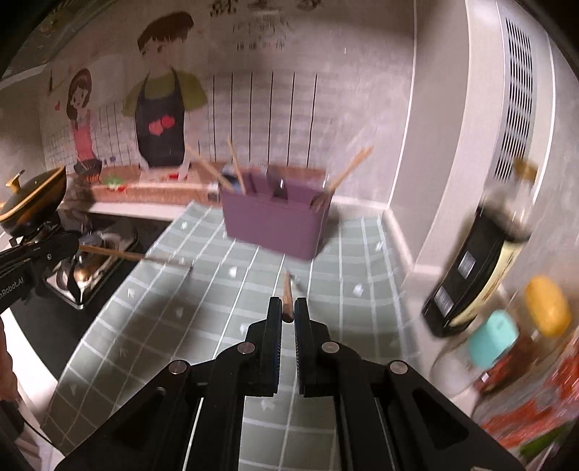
Looking through the camera, point (x=415, y=365) is about 21.1cm away.
Looking through the camera, point (x=263, y=373) is about 7.0cm away.
Looking through the camera, point (x=232, y=60) is about 30.9cm away.
Looking through the camera, point (x=474, y=251) is about 18.9cm away.
Looking through the camera, point (x=299, y=242) is about 35.7cm away.
Looking through the camera, point (x=266, y=361) is about 7.5cm away.
The camera is separated from point (x=342, y=272) by 35.7cm.
